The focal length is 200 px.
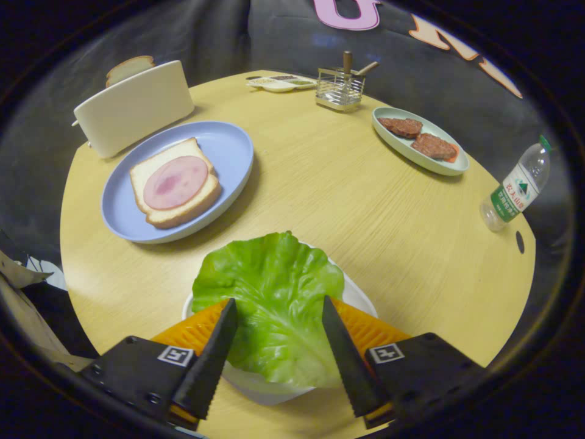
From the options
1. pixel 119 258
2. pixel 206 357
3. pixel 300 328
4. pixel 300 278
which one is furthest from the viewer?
pixel 119 258

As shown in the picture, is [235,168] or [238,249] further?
[235,168]

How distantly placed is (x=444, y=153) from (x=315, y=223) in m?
0.299

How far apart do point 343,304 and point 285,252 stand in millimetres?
62

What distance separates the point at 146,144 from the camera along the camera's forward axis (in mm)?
229

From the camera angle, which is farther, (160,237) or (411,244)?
(411,244)

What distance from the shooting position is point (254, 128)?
306 mm

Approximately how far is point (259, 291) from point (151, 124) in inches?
15.06

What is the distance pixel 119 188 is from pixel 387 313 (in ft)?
1.226

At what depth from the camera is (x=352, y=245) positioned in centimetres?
19.8

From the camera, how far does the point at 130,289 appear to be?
0.500 ft

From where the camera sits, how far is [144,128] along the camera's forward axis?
10.22 inches

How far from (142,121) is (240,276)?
1.195 feet

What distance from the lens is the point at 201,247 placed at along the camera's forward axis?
0.187 metres

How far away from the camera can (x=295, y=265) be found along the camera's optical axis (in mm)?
150

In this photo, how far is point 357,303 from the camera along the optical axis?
14.0cm

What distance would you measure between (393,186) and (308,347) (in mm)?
241

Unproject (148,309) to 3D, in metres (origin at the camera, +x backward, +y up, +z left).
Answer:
(-0.143, -0.103, 0.146)

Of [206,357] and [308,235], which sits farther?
[308,235]

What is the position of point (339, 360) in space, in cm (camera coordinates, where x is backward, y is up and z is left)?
(-8.2, -8.9, -2.8)

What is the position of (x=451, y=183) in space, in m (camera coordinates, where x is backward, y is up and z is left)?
(-0.259, 0.075, -0.276)

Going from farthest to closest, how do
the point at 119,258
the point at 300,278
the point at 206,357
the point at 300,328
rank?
1. the point at 119,258
2. the point at 300,278
3. the point at 300,328
4. the point at 206,357

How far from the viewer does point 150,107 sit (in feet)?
0.768
